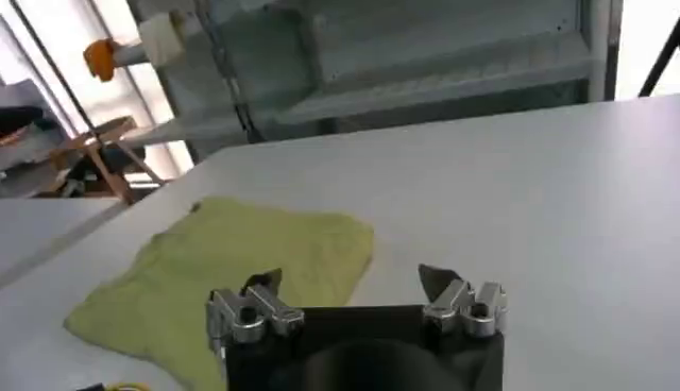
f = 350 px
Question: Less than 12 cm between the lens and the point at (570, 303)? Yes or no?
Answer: no

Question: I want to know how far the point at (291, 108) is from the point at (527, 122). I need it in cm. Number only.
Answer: 94.3

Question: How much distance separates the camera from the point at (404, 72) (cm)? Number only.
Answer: 116.4

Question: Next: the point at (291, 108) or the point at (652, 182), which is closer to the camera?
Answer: point at (652, 182)

